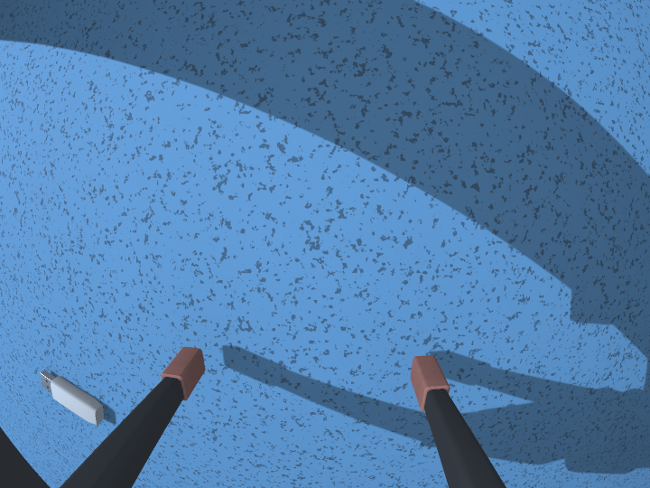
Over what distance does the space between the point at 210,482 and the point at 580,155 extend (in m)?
0.247

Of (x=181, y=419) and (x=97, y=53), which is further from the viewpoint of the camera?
(x=181, y=419)

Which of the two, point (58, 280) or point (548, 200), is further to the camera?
point (58, 280)

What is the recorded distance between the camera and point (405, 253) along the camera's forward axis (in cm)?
11.7

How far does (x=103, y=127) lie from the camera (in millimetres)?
114

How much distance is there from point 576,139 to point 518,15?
54mm

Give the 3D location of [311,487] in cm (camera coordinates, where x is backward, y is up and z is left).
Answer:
(-14.7, -13.1, 0.8)

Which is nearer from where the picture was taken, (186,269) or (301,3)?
(301,3)

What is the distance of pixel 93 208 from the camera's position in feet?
0.401

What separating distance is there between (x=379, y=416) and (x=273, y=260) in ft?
0.271

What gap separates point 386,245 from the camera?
11.7 centimetres

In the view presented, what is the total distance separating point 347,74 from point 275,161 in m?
0.039

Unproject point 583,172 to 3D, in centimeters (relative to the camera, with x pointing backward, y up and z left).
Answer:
(-10.4, 2.9, -10.4)

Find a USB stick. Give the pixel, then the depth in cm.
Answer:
(73, 398), 13.8 cm

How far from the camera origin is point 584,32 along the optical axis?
0.298ft

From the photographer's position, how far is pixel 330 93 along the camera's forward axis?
0.107m

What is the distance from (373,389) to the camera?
130mm

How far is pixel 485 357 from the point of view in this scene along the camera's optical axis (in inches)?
4.86
